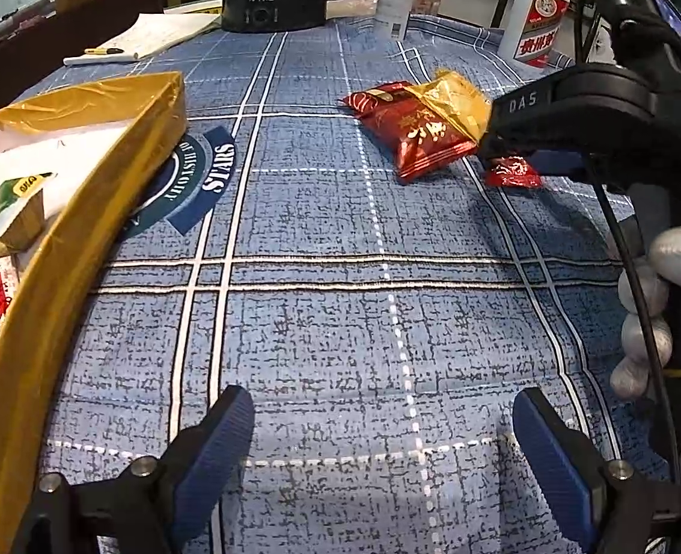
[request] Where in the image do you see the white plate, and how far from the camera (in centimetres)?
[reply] The camera can't see the white plate from here.
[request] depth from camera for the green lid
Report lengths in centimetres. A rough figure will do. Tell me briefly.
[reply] I don't see a green lid.
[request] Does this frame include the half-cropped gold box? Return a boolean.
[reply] True
